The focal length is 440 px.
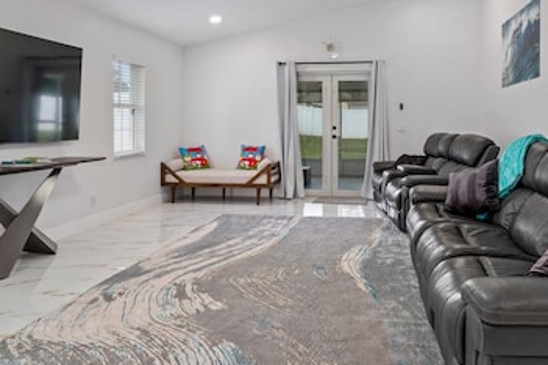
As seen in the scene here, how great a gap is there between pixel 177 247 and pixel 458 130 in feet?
13.9

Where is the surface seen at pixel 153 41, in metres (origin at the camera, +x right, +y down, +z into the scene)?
(-1.66, -2.02, 6.31)

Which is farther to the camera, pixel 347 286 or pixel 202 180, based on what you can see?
pixel 202 180

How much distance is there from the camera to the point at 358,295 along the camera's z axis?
9.79ft

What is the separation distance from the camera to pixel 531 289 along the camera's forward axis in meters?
1.36

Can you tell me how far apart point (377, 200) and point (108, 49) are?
3943mm

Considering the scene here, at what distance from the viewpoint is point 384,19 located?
20.8ft

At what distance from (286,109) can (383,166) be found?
6.08 feet

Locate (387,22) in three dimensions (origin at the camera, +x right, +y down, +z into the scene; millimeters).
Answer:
(1753, -2461, 6323)

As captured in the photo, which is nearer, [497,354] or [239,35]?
[497,354]

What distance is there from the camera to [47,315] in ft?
9.56

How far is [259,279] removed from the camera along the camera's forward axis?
3.38 m

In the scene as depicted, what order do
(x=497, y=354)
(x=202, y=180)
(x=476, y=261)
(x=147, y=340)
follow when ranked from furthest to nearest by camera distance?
(x=202, y=180), (x=147, y=340), (x=476, y=261), (x=497, y=354)

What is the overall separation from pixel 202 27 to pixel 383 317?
196 inches

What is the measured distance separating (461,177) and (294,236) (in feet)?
6.29

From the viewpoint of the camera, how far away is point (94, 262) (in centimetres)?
393

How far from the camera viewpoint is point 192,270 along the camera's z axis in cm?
365

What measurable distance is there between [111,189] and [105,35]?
1.81 m

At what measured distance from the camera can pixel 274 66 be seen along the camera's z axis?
6902mm

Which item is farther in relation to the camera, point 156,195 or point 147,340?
point 156,195

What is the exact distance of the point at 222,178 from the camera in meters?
6.64

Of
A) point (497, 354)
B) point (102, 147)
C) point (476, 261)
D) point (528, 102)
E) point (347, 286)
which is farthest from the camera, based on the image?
point (102, 147)

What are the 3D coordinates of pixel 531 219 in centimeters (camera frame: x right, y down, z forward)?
(151, 22, 241)
